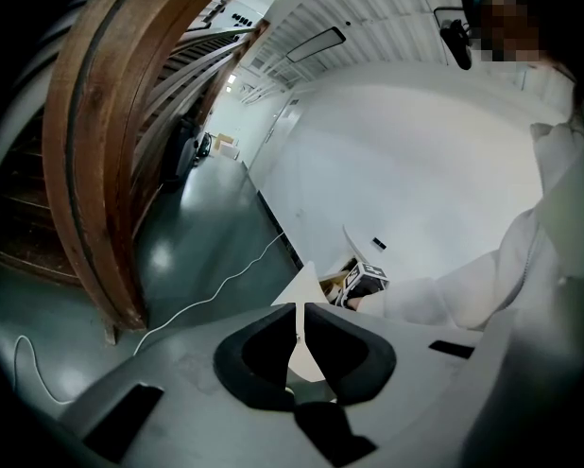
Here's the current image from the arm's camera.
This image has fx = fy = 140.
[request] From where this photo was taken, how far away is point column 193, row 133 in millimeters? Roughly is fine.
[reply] 1050
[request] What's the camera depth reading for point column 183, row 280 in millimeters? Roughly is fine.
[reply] 720
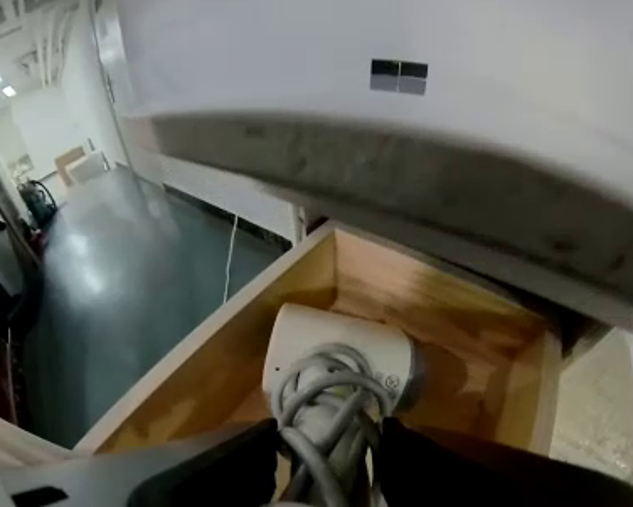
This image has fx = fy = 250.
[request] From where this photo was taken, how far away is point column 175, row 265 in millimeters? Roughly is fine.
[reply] 1217
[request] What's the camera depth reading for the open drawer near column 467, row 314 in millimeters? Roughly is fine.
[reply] 188
